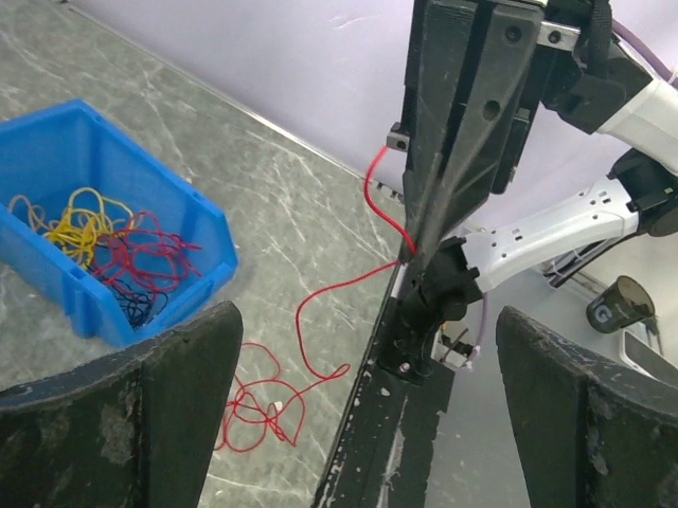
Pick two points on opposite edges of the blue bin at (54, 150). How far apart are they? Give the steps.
True span ≈ 17.3 cm
Edges: (28, 281), (136, 145)
Span in the image = √((136 - 28)² + (281 - 145)²) = 174 px
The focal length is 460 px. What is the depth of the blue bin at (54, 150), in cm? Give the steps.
Depth = focal length × true span / span in the image = 460 × 17.3 / 174 = 45.7 cm
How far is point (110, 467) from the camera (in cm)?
7.9
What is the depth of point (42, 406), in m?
0.067
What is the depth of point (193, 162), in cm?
65.4
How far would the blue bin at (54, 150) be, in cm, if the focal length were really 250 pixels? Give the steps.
Depth = focal length × true span / span in the image = 250 × 17.3 / 174 = 24.9 cm
